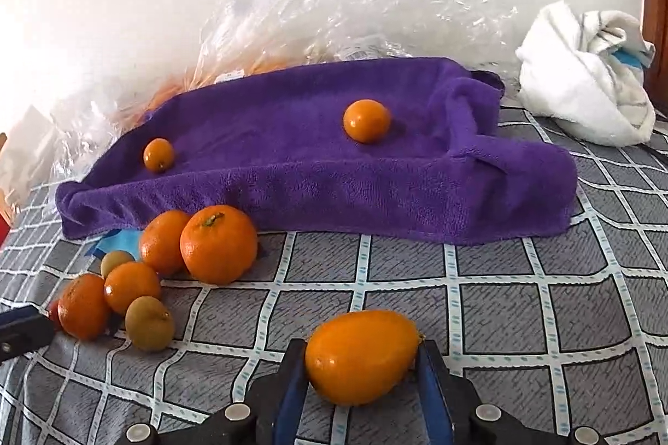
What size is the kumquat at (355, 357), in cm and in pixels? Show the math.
True size ≈ 4.1 cm
Endpoints: (313, 385), (412, 321)
Size in the image = √((412 − 313)² + (385 − 321)²) = 118 px
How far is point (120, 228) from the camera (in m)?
0.22
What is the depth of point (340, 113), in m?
0.28
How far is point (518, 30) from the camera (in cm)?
30.6
